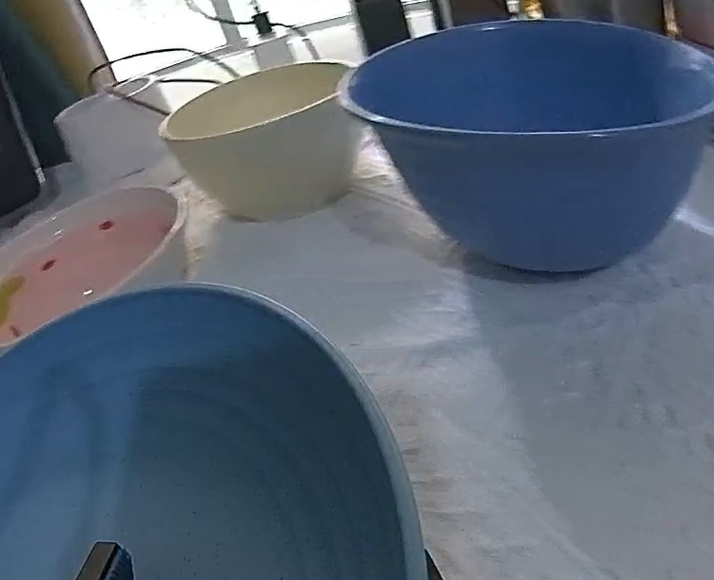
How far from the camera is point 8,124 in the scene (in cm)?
42.1

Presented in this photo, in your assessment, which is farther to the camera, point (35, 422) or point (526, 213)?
point (526, 213)

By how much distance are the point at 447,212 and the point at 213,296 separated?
112 millimetres

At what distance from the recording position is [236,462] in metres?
0.128

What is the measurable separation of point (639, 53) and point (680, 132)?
4.46 inches

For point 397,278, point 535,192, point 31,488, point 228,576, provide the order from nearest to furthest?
1. point 228,576
2. point 31,488
3. point 535,192
4. point 397,278

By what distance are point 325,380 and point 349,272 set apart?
163 mm

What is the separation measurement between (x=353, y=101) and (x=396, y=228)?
8.9 centimetres

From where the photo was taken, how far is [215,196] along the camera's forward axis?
0.323m

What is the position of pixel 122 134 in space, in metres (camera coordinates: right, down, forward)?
(-0.178, -0.129, 0.421)

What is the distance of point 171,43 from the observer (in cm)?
184.4

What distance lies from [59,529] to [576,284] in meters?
0.215

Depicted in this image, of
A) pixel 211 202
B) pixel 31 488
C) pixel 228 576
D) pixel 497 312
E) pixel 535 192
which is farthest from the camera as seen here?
pixel 211 202

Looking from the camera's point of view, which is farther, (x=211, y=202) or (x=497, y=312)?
(x=211, y=202)

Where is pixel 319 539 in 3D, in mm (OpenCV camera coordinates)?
(-7, 48, 105)

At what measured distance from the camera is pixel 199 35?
1846 mm

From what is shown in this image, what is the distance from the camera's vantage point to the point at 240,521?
119mm

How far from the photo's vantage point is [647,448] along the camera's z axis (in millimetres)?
168

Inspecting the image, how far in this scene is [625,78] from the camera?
0.261 m

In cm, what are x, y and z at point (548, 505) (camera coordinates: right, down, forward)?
(6.0, 6.2, 16.1)

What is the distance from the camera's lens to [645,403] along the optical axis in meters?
0.182

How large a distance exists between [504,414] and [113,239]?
20.9 cm

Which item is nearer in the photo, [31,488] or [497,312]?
[31,488]
